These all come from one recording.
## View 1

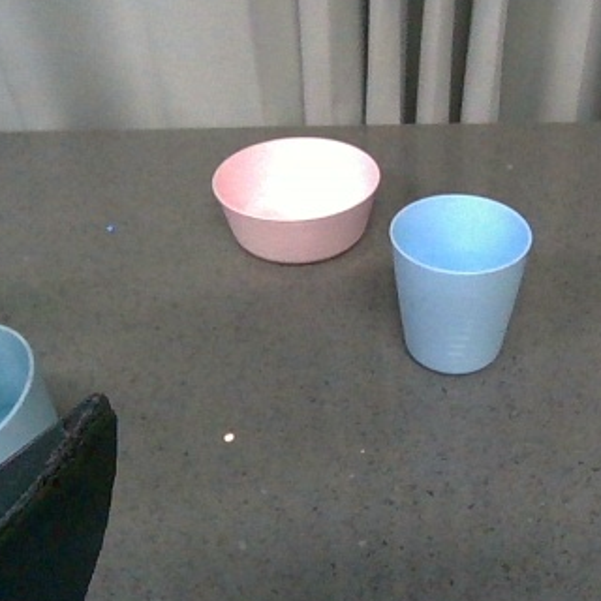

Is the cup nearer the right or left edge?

Right.

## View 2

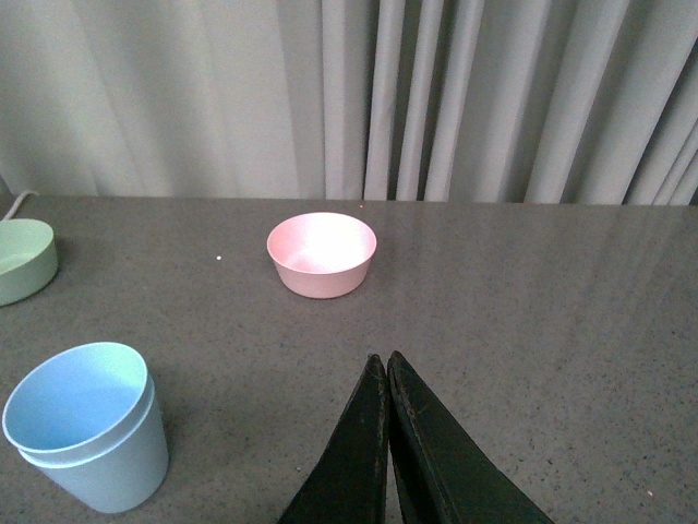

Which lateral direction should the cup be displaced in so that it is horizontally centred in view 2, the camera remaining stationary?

Right.

